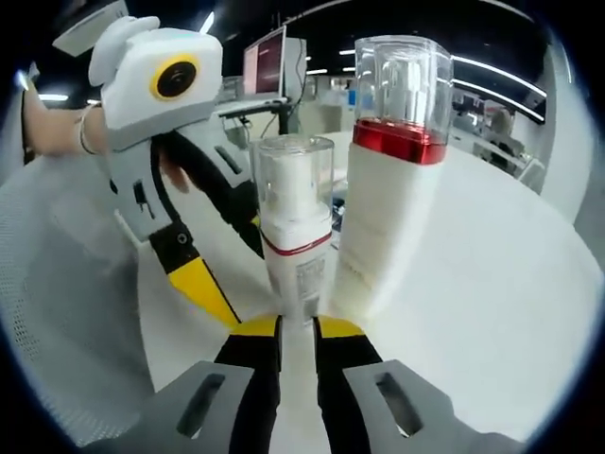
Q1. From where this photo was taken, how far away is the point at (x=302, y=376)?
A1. Estimated at 0.103 meters.

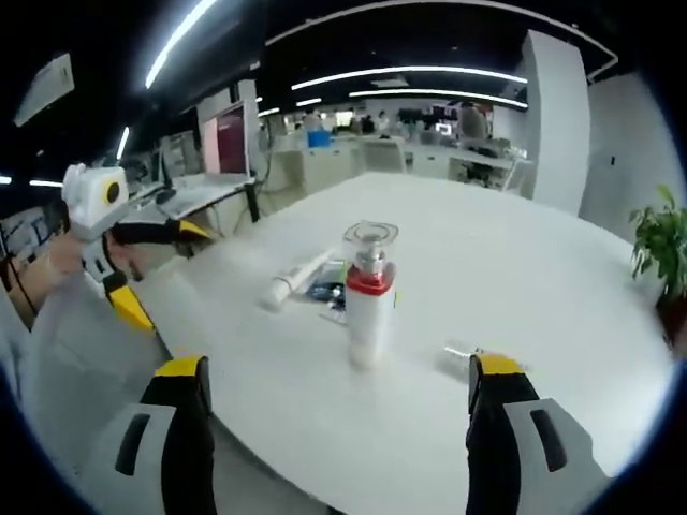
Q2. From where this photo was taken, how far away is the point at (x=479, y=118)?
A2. Estimated at 2.743 meters.

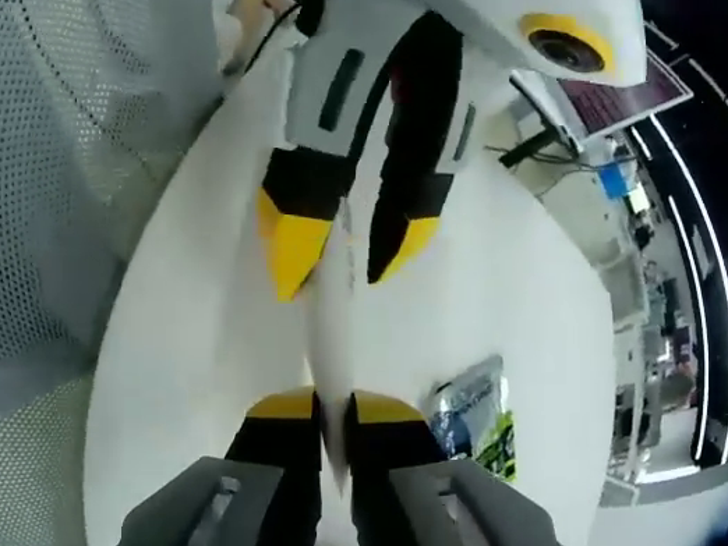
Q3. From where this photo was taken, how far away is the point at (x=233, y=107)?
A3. Estimated at 0.182 meters.

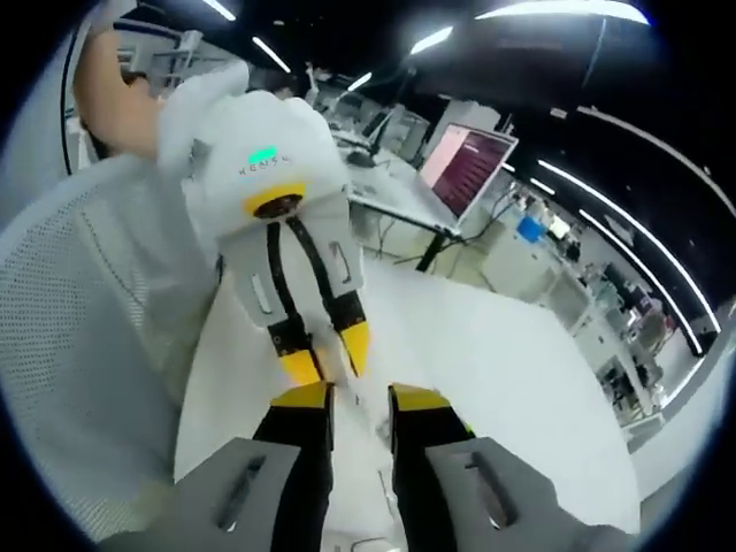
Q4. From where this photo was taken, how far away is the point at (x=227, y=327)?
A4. Estimated at 0.259 meters.

